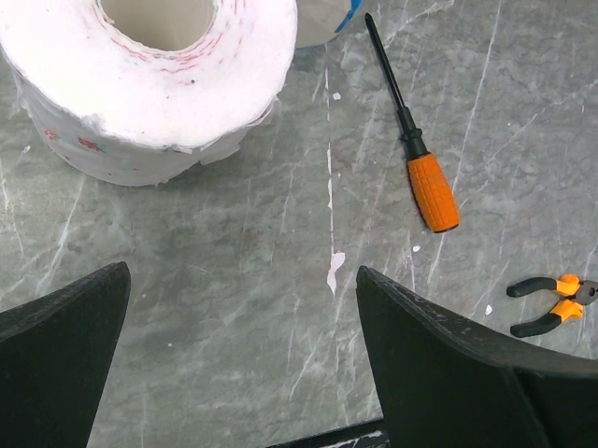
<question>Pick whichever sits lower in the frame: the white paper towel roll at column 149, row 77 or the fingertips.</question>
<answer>the fingertips</answer>
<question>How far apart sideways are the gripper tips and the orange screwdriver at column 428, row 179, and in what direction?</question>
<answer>right 5.5 inches</answer>
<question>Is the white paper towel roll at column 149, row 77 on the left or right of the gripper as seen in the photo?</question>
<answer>left</answer>
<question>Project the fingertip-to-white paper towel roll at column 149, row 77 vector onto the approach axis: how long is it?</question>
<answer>approx. 1.9 inches</answer>
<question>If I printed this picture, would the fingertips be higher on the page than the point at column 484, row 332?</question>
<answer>yes</answer>
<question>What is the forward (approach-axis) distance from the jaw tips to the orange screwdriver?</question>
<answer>approx. 6.0 inches</answer>
